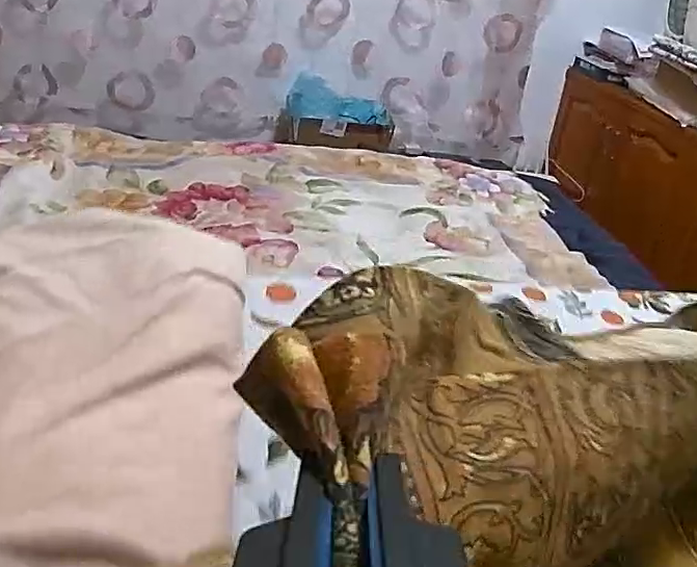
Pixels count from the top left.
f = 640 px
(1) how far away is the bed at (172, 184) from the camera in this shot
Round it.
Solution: Depth: 123 centimetres.
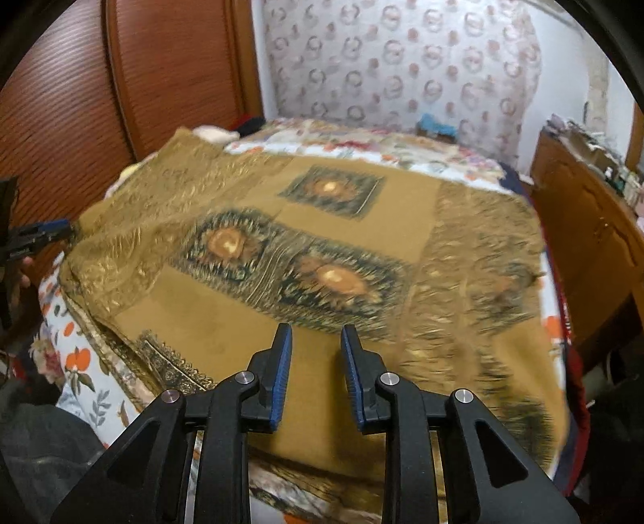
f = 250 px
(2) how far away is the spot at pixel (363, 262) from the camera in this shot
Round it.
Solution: Depth: 18 centimetres.
